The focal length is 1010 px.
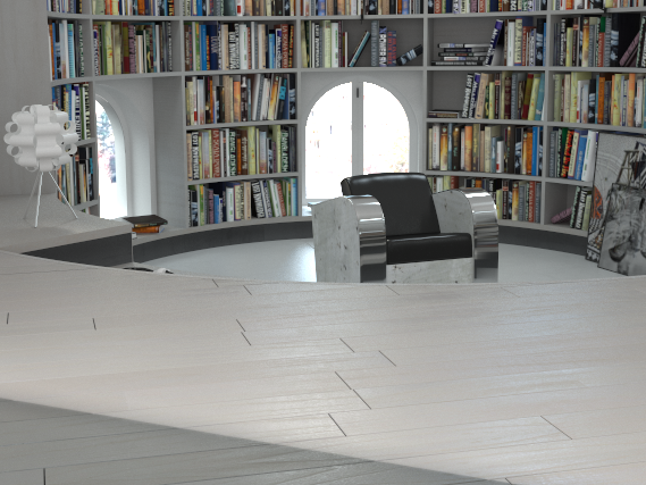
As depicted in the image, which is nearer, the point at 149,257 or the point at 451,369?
the point at 451,369

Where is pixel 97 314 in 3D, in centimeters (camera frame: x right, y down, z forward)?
(-67, 21, 296)

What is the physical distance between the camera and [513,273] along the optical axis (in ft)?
21.3

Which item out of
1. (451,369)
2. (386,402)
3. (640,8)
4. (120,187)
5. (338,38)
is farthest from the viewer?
(120,187)

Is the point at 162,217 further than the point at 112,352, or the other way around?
the point at 162,217

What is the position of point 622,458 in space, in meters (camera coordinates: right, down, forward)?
(0.57, 0.41, 1.96)

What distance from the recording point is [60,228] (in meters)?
4.31

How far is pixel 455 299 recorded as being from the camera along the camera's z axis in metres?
3.12

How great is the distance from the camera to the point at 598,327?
282 cm

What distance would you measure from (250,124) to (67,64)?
1728mm

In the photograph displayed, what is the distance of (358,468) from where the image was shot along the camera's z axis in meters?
1.90

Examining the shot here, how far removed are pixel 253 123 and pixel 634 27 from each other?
268cm

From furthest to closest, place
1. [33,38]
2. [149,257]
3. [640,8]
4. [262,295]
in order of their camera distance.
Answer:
[149,257], [640,8], [33,38], [262,295]

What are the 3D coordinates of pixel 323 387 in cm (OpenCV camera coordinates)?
(0, 33, 234)

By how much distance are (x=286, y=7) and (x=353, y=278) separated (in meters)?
2.76

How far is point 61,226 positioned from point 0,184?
1101 mm

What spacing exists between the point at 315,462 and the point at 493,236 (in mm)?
3727

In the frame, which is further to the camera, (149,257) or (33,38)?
(149,257)

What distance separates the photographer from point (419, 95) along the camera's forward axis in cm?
780

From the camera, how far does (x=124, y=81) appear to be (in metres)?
6.98

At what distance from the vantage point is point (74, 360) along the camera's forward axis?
99.6 inches

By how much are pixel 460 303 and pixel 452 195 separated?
8.68ft

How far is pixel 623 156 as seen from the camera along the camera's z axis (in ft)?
21.4
